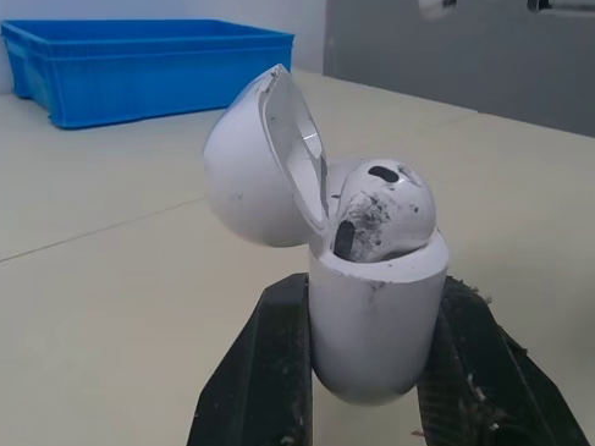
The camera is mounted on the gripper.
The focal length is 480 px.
Input: What's the depth to the surface at <296, 319>?
[A] 7cm
[B] 2cm
[C] 4cm
Output: A
Input: What's the depth to the surface at <59, 137>?
[A] 46cm
[B] 98cm
[C] 210cm
Output: A
Input: What's the depth to the surface at <374, 240>?
[A] 4cm
[B] 6cm
Output: B
Input: What's the depth to the surface at <368, 319>?
[A] 14cm
[B] 6cm
Output: B
